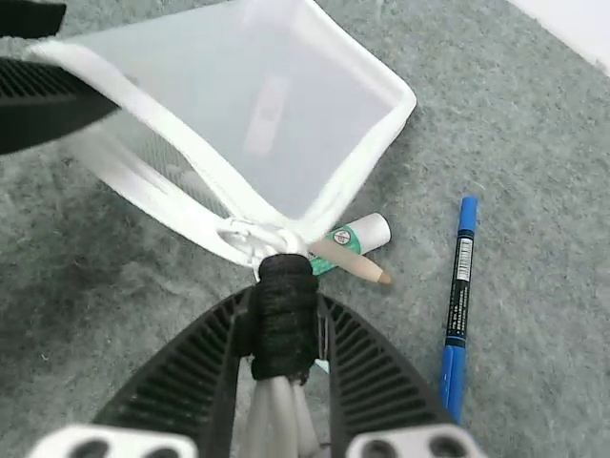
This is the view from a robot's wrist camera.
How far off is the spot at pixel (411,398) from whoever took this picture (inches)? About 3.4 inches.
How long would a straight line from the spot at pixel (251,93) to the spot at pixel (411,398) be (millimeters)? About 233 millimeters.
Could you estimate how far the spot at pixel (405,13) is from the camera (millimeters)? About 349 millimeters.
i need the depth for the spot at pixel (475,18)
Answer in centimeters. About 36.3 centimeters.
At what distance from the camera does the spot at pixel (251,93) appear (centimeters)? About 27.7 centimeters.
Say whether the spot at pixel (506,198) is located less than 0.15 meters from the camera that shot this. Nope.
